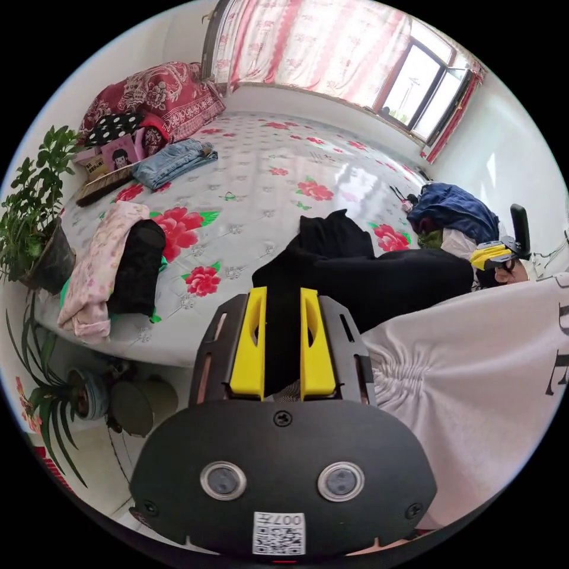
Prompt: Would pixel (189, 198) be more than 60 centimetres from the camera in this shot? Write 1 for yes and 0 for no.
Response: 0

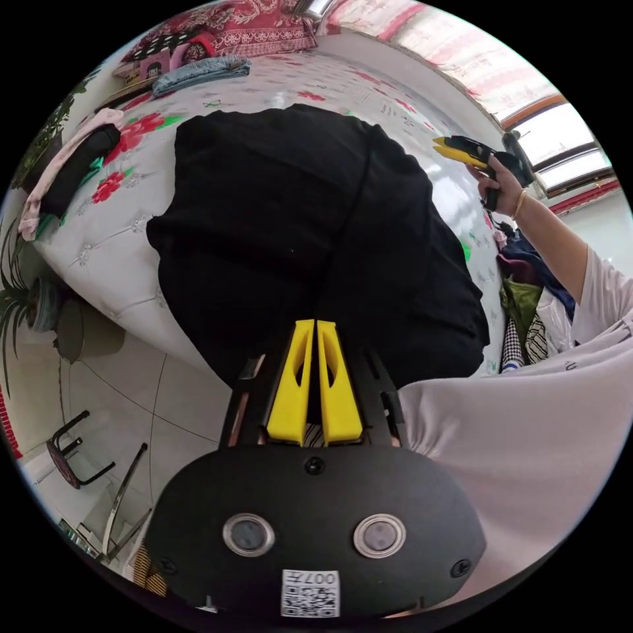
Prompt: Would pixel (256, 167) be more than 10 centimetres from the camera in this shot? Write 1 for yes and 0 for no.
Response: 1

